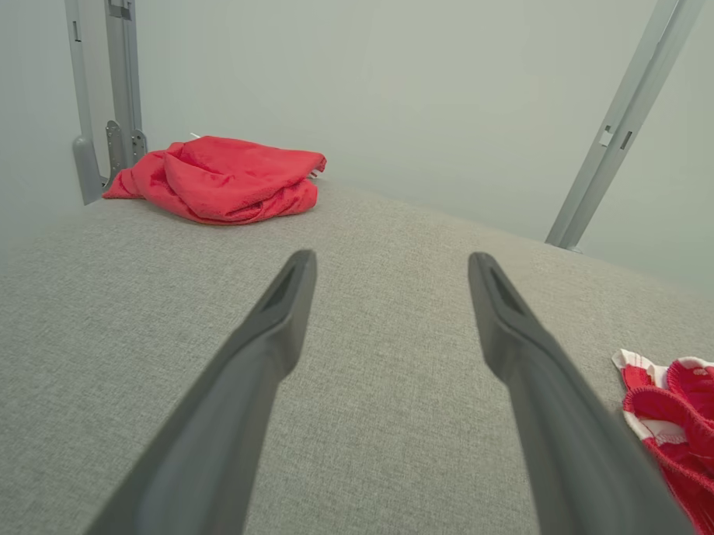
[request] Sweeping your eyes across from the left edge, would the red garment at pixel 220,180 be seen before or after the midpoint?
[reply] before
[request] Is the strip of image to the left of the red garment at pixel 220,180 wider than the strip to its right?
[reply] no
